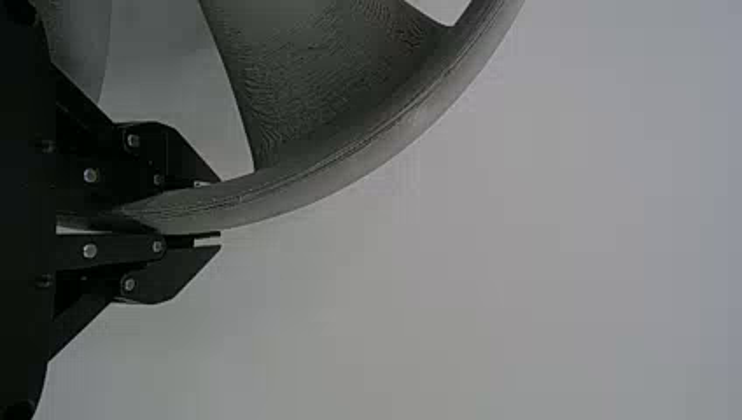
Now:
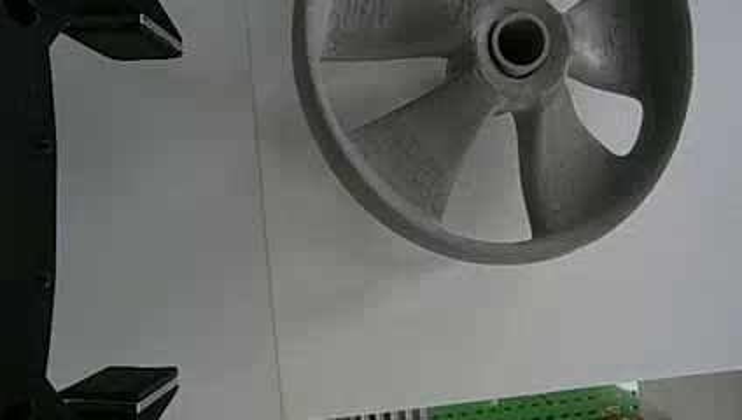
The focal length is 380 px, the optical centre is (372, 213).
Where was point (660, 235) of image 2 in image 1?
[557, 229]
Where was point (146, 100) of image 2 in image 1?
out of view
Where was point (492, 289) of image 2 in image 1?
[276, 297]
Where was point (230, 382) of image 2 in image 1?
out of view
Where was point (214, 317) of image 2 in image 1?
out of view
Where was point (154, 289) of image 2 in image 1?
out of view
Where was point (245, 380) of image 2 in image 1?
out of view
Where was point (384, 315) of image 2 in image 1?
[111, 324]
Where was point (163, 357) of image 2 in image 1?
out of view
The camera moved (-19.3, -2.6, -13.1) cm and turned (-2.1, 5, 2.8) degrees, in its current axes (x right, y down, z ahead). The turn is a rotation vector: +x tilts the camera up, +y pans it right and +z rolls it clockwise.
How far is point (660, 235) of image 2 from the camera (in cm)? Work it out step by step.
In image 1: (557, 229)
Lens distortion: small
Without the rotation = (557, 229) rotated by (2.1, -5, -2.8) degrees = (518, 207)
Parallax in x = 518 − 660 = -142 px
Pixels from centre = 518 − 372 = 146 px
Depth = (focal length × move right − pixels from centre × move ahead) ÷ parallax = (380 × (-19.3) − 146 × (-13.1)) ÷ (-142) = (-7334 − (-1912.6)) ÷ (-142) = -5421.4 ÷ (-142) = 38.2 cm
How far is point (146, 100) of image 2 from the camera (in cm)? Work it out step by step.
In image 1: out of view, so can't triangulate
Estimated depth ≈ 34.0 cm
